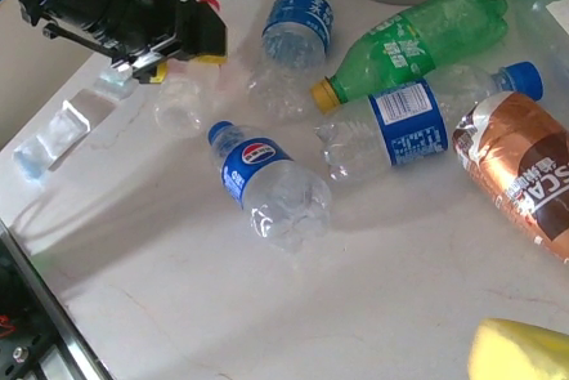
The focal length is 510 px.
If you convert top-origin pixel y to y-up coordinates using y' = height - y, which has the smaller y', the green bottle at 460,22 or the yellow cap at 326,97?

the yellow cap

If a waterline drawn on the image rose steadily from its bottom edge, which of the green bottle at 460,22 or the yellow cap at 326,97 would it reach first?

the yellow cap

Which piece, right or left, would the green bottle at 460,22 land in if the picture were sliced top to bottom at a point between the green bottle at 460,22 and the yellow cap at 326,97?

right

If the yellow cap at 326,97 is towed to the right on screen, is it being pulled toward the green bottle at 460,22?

yes

